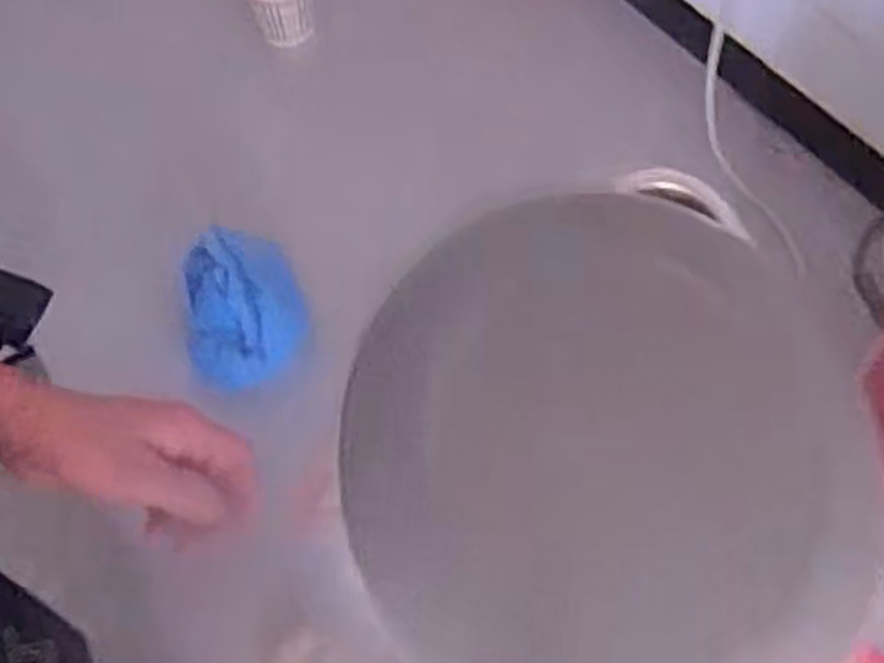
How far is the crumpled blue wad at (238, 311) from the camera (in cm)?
68.4
